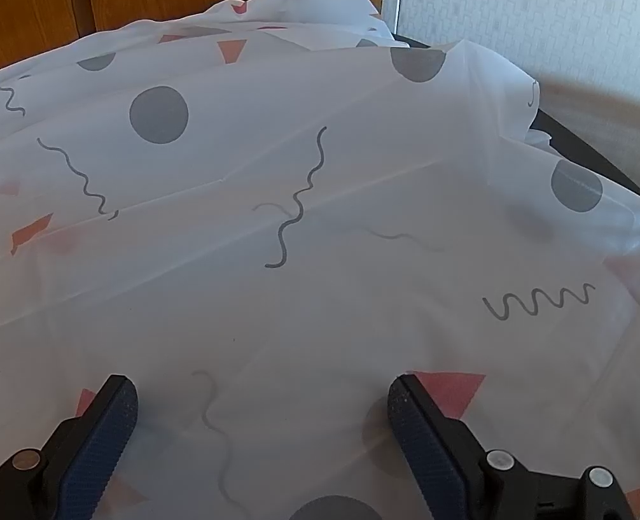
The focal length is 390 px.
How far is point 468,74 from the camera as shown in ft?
0.595

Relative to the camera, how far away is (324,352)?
127 mm

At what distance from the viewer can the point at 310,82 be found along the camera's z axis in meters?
0.177

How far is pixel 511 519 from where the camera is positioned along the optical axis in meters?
0.054

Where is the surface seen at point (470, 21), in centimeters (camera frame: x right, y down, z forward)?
(19.2, -28.4, 38.4)

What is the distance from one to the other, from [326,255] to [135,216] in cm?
8.7

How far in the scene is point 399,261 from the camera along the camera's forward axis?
0.157m

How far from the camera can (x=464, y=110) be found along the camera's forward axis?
0.189 m

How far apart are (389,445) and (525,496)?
0.052m

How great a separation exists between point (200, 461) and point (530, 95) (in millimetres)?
267

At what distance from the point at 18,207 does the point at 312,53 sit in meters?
0.176

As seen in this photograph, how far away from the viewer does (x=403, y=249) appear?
162mm

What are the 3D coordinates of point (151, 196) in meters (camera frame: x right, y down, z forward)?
(-0.079, -0.031, 0.171)

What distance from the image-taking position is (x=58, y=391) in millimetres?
103

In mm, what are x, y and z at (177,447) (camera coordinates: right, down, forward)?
(-40, 55, 99)

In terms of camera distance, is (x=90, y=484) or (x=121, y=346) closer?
(x=90, y=484)

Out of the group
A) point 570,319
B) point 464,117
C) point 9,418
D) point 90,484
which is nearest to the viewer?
point 90,484

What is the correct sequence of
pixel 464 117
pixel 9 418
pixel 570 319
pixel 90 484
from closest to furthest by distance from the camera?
pixel 90 484
pixel 9 418
pixel 570 319
pixel 464 117

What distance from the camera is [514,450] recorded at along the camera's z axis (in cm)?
10.6

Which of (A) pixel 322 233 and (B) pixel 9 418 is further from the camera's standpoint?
(A) pixel 322 233

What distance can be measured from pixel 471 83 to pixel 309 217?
0.382 feet

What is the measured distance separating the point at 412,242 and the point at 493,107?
9.4 centimetres

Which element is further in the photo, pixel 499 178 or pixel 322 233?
pixel 499 178
